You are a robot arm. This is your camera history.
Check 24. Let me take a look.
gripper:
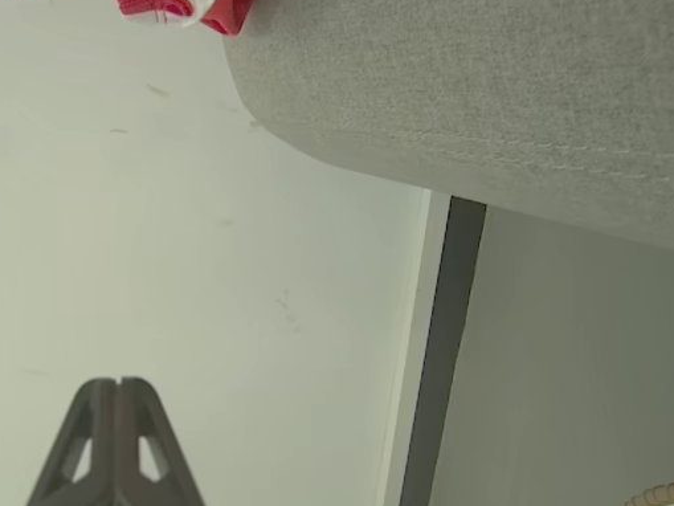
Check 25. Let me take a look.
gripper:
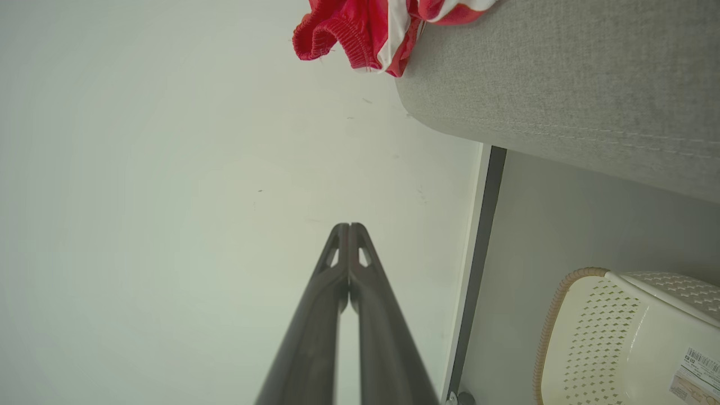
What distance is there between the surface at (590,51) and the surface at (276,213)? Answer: 61.5cm
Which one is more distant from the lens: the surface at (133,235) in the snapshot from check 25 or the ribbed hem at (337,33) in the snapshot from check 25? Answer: The surface at (133,235) in the snapshot from check 25
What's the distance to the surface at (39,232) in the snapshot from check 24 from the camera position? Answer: 56.9cm
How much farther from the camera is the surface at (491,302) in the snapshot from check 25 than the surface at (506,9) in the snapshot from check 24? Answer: 56.2cm
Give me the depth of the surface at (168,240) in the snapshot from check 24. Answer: 61.9cm
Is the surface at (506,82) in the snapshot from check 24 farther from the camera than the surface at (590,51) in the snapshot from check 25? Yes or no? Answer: Yes
